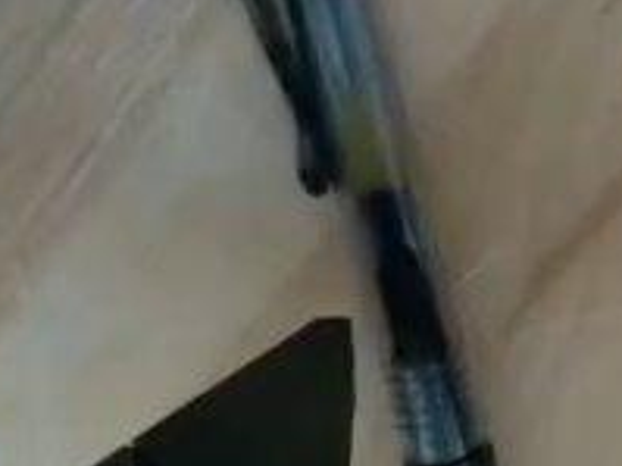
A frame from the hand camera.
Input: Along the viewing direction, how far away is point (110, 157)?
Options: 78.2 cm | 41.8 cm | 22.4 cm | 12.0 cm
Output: 12.0 cm
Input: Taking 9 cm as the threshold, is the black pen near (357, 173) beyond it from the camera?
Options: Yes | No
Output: Yes
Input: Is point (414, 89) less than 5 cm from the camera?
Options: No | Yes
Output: No
